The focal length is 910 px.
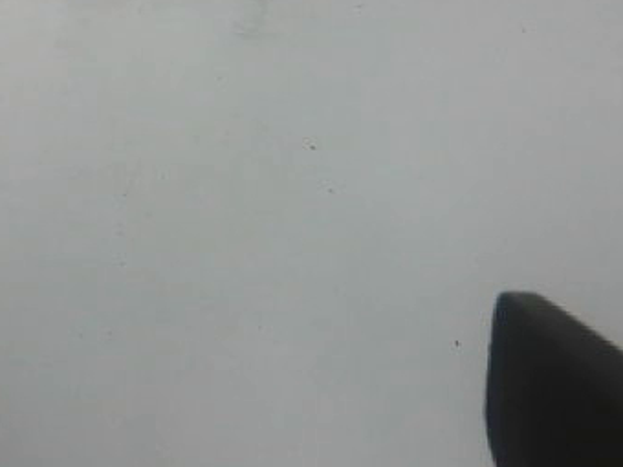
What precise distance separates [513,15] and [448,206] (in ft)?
0.456

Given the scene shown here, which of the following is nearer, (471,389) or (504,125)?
(471,389)

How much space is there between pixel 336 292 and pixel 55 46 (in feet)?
0.700

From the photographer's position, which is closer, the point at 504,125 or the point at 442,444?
the point at 442,444

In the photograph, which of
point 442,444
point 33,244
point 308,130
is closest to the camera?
point 442,444

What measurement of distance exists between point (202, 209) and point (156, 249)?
0.030 metres

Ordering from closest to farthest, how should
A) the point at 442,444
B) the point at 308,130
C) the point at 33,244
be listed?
the point at 442,444
the point at 33,244
the point at 308,130

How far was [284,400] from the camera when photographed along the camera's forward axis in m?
0.384

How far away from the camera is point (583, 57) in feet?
1.632

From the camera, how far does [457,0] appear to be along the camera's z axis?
51.9 centimetres

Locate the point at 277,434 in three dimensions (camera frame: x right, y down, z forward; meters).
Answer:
(-0.014, 0.079, 0.377)

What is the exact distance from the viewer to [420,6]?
1.694ft

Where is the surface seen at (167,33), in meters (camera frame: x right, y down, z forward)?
(-0.080, -0.111, 0.498)

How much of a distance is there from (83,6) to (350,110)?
6.70 inches

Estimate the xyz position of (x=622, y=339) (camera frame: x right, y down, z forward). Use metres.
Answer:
(0.128, 0.043, 0.407)

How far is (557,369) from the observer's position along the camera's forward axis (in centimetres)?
10.3

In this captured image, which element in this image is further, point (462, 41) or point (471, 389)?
point (462, 41)

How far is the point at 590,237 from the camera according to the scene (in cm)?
43.4

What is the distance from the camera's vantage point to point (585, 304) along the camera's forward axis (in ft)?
1.363

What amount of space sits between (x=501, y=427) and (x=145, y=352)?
0.943ft

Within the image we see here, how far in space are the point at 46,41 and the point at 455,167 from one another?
0.232m

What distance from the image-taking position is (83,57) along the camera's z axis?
0.486 meters

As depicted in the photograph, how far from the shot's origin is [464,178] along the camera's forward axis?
0.450m
